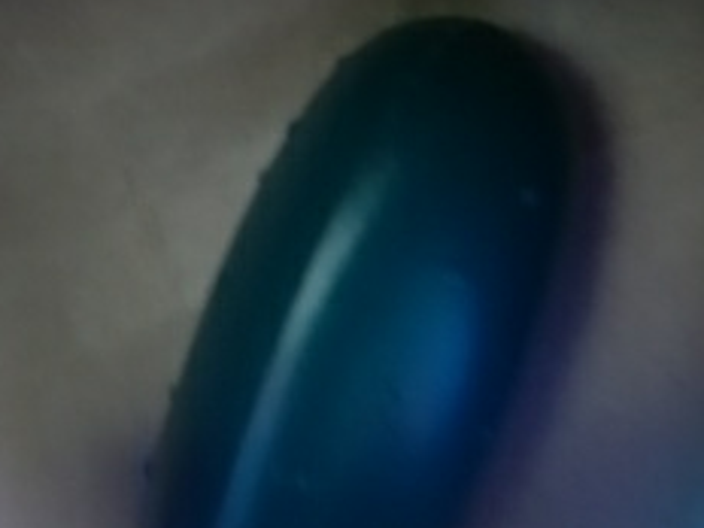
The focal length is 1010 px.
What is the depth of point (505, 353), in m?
0.07
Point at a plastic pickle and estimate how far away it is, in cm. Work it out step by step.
Position in the image: (350, 423)
Edges: (188, 354), (481, 489)
Size in the image = √((481 − 188)² + (489 − 354)²) = 323 px
True size ≈ 2.3 cm
Depth = focal length × true size ÷ size in the image = 1010 × 2.3 ÷ 323 = 7.2 cm
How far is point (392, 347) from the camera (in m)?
0.07
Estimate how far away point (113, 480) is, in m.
0.09
